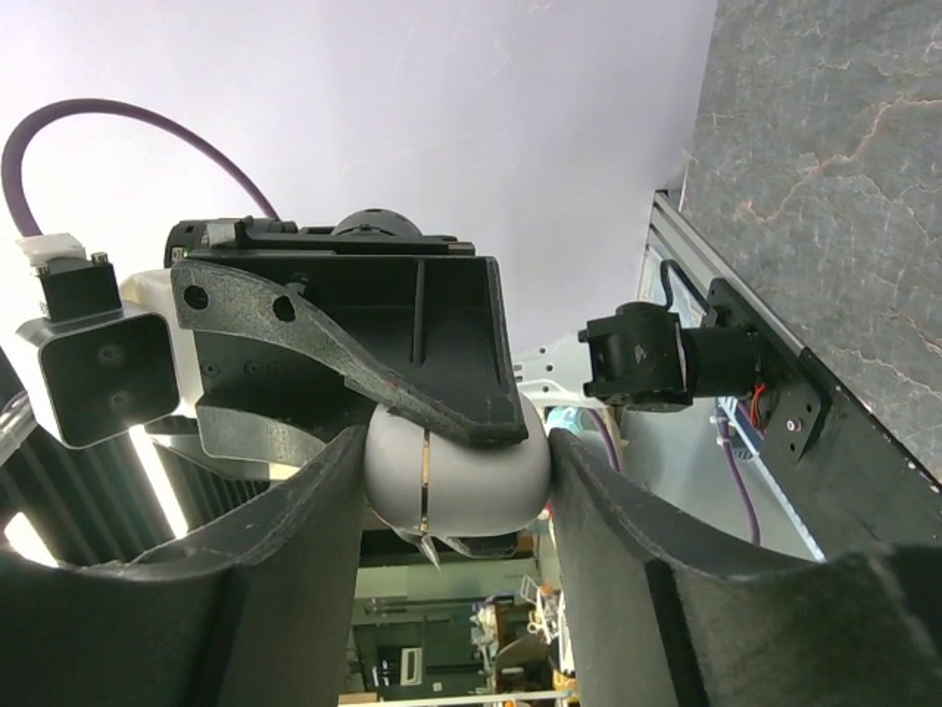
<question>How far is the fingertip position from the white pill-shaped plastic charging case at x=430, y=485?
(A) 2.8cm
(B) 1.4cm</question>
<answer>A</answer>
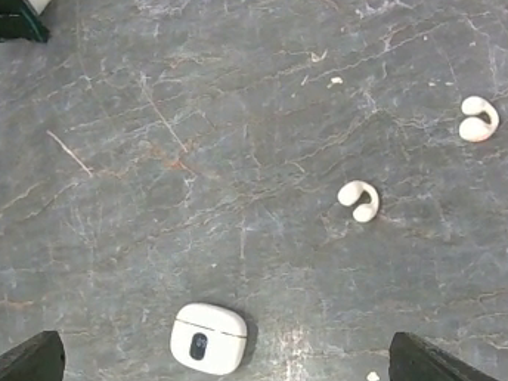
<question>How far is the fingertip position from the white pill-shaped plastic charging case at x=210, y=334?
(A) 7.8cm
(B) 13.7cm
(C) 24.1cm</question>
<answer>C</answer>
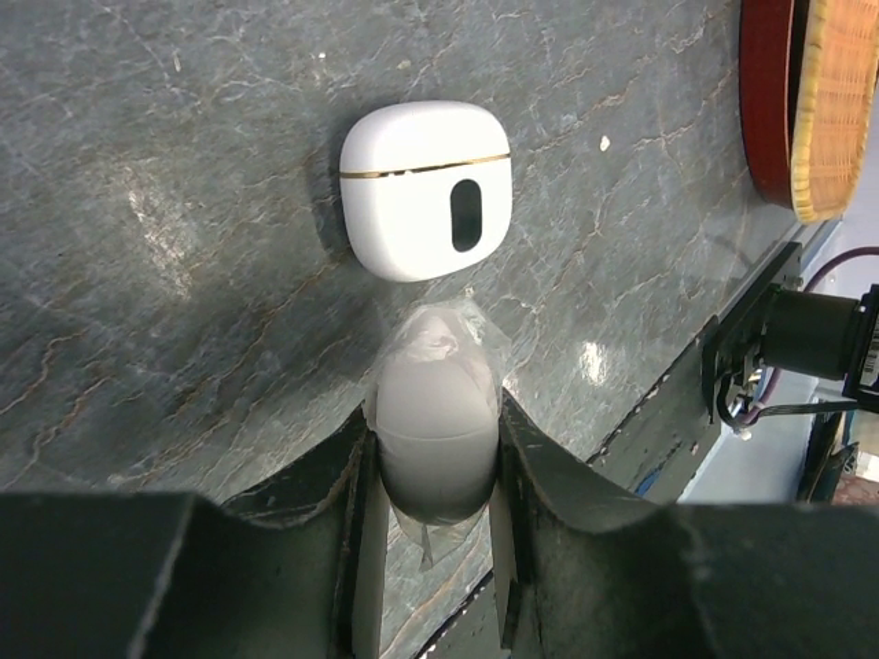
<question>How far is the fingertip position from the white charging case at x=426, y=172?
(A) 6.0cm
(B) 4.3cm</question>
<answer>A</answer>
